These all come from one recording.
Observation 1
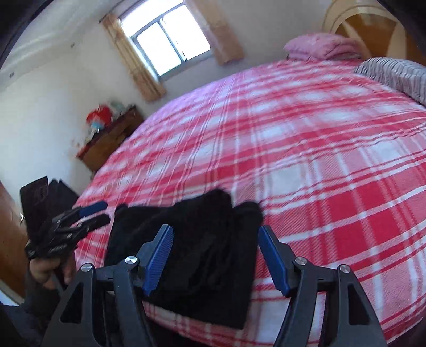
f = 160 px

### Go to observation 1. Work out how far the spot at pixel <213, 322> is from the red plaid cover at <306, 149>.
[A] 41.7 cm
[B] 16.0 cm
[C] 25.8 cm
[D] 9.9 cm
[C] 25.8 cm

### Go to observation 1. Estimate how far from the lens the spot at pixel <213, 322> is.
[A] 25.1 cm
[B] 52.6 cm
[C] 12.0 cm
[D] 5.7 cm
[C] 12.0 cm

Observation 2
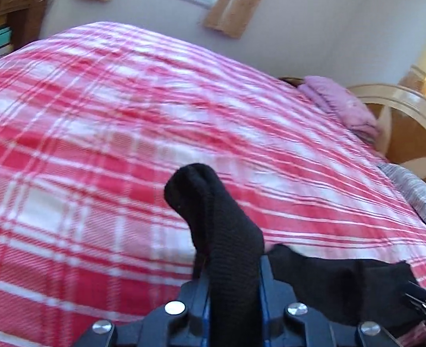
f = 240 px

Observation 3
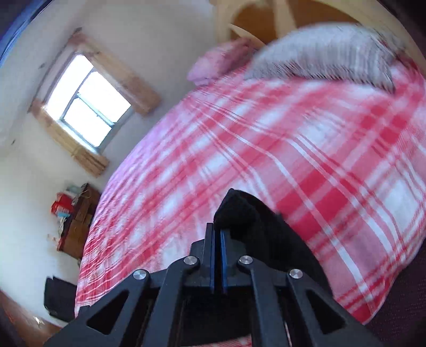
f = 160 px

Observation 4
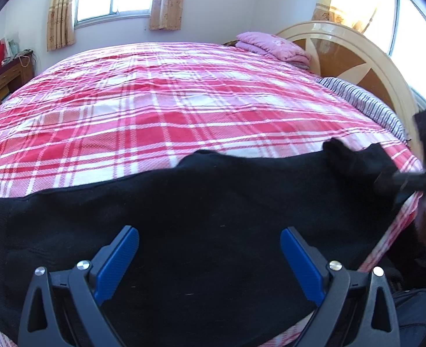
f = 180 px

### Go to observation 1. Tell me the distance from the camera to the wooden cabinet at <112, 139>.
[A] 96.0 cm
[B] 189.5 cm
[B] 189.5 cm

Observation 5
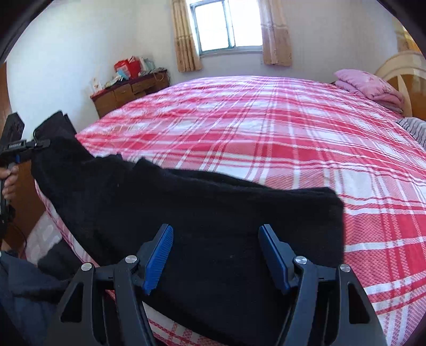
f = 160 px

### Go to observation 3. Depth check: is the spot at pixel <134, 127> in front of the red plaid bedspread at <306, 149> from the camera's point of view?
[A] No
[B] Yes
[A] No

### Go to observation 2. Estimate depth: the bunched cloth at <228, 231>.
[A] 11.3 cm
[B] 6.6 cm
[A] 11.3 cm

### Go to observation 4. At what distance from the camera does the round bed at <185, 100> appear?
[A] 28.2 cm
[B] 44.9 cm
[A] 28.2 cm

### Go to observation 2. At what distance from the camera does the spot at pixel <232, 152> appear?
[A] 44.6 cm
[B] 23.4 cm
[A] 44.6 cm

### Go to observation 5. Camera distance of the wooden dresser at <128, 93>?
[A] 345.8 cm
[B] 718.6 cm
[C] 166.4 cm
[C] 166.4 cm

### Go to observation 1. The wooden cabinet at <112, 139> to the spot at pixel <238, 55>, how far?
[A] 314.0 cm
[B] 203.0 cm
[B] 203.0 cm

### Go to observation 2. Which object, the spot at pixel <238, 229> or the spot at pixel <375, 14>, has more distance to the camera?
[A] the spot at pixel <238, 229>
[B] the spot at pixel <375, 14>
[B] the spot at pixel <375, 14>

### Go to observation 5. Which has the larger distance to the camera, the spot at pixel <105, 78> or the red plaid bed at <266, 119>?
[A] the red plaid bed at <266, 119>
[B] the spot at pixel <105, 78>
[B] the spot at pixel <105, 78>

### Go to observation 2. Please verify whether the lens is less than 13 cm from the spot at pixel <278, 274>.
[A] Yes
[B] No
[B] No

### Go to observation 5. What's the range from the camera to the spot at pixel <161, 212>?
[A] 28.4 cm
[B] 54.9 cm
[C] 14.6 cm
[C] 14.6 cm

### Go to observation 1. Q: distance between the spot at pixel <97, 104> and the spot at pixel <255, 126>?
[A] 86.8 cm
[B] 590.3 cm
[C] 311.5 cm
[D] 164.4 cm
[C] 311.5 cm

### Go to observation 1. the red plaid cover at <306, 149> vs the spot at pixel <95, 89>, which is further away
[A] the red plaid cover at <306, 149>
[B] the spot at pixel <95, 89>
[B] the spot at pixel <95, 89>

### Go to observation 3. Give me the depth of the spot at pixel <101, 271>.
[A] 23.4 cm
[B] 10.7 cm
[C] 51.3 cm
[C] 51.3 cm

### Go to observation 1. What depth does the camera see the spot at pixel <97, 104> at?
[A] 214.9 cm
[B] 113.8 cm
[A] 214.9 cm

